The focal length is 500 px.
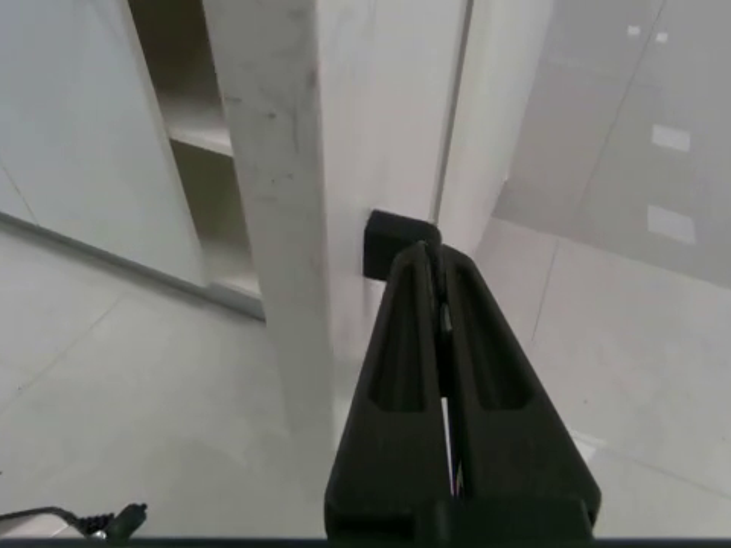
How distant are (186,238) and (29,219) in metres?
0.469

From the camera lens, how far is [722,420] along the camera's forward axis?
78.0 cm

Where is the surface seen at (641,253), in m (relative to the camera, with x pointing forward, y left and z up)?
(1.071, -0.616, 0.045)

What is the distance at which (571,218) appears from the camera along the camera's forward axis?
1.094 metres

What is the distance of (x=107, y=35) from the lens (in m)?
0.571

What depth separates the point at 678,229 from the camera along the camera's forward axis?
3.265 feet

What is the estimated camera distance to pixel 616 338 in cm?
89.3

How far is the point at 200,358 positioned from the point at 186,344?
1.65 inches

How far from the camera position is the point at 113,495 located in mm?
730

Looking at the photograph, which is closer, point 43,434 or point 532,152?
point 43,434

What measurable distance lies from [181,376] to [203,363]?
0.039 meters

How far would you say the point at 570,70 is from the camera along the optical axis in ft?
2.892

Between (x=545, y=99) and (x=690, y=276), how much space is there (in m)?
0.472

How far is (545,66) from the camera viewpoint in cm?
89.1

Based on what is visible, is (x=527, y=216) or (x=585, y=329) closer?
(x=585, y=329)

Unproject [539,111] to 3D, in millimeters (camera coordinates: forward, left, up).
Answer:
(960, -343, 319)

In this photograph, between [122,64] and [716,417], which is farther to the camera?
[716,417]

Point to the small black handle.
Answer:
[399, 236]
